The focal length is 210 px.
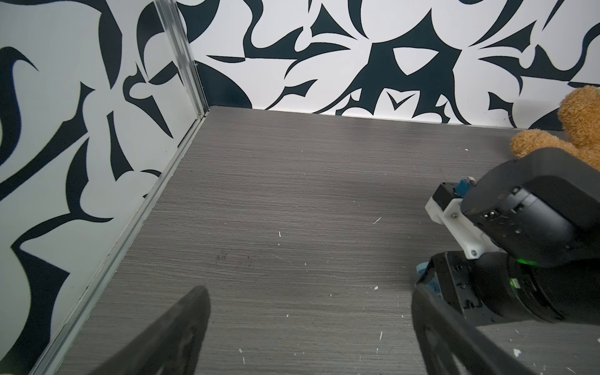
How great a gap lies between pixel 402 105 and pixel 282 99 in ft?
1.20

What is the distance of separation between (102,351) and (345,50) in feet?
2.25

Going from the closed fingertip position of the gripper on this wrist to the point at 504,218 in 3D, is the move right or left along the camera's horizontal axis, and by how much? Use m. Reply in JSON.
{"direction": "right", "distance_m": 0.145}

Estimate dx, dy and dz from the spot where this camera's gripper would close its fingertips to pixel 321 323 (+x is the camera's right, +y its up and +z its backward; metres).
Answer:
(0.022, -0.137, -0.196)

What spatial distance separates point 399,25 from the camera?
507mm

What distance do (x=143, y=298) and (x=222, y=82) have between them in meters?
0.52

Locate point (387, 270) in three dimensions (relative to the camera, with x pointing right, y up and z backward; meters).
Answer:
(0.135, -0.139, -0.344)

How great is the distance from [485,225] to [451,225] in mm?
97

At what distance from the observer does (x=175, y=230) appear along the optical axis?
0.37m

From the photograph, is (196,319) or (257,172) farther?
(257,172)

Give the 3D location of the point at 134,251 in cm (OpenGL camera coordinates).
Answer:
(-27.9, -10.9, -34.0)

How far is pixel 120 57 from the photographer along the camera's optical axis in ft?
1.25

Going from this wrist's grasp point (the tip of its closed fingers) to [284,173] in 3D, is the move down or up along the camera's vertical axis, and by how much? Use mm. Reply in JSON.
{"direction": "up", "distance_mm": 65}

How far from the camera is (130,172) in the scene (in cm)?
41.8

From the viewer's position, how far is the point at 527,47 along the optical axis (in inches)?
21.00

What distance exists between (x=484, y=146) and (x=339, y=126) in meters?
0.40

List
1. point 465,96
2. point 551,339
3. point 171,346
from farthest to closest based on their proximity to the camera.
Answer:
1. point 465,96
2. point 551,339
3. point 171,346

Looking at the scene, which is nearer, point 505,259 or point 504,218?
point 504,218

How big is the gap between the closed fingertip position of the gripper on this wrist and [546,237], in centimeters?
17.4

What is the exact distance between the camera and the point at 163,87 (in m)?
0.50

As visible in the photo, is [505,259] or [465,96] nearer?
[505,259]

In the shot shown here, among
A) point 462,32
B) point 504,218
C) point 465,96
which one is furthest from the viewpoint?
point 465,96

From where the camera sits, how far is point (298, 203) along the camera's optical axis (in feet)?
1.37

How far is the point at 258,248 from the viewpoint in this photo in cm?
35.5

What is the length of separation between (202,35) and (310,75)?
288mm

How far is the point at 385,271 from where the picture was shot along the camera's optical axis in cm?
34.3

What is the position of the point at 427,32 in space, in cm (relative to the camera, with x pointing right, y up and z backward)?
(29.9, 34.0, -51.6)
